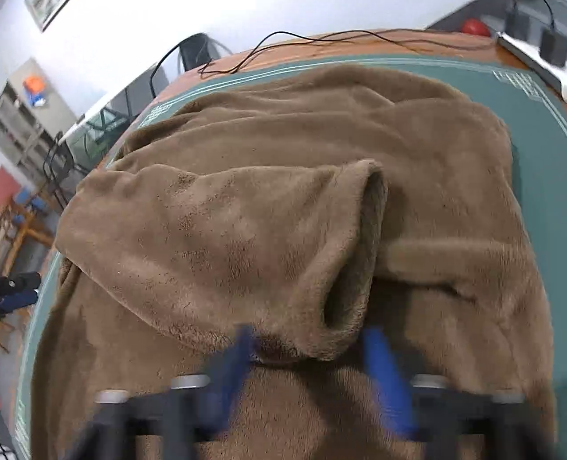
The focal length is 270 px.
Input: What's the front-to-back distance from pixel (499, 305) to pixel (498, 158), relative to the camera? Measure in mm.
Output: roughly 37 millimeters
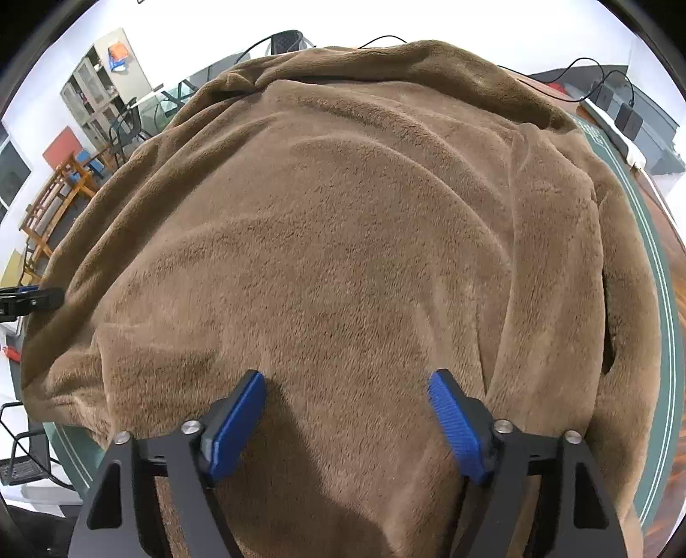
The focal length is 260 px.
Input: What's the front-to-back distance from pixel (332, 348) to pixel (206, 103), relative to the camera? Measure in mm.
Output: roughly 105 millimeters
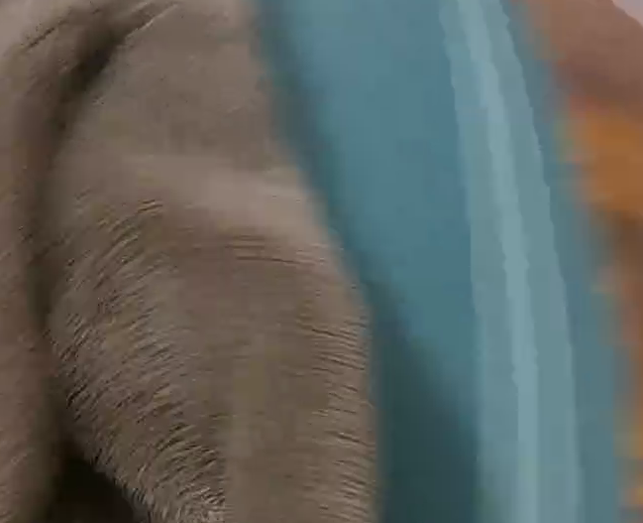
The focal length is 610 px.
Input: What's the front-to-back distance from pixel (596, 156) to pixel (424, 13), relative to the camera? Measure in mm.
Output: roughly 66 millimeters
